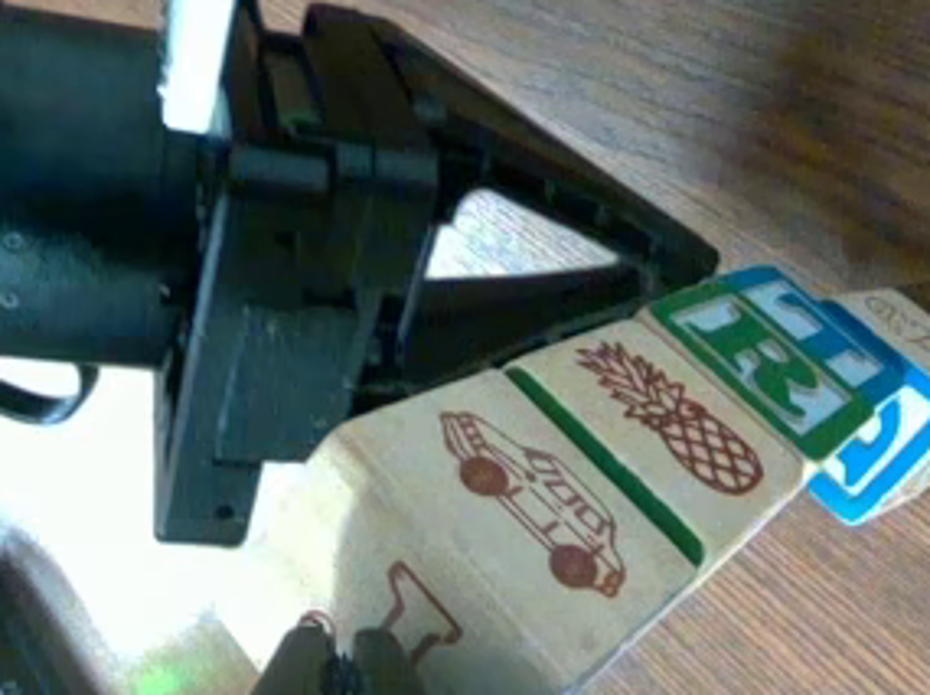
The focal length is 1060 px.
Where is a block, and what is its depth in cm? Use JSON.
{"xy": [719, 471], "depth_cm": 12.4}
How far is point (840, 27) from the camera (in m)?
0.209
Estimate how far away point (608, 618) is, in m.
0.097
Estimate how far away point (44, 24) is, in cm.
16.0
